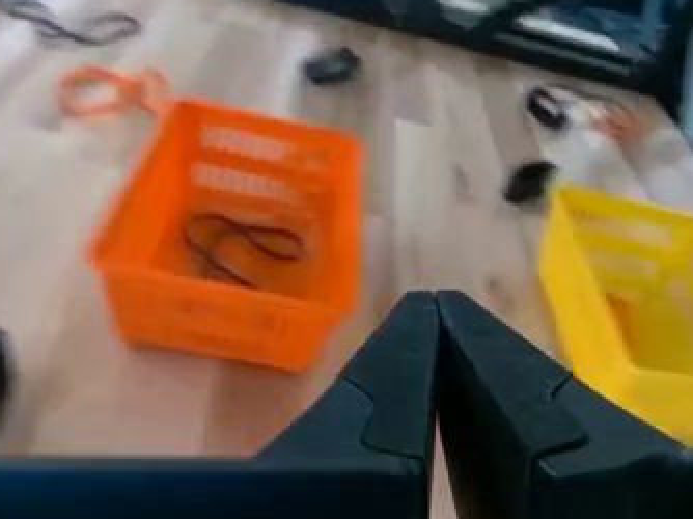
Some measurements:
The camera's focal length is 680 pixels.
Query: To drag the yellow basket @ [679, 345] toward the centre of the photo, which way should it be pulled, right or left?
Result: left
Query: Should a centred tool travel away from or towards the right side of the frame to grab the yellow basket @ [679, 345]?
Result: towards
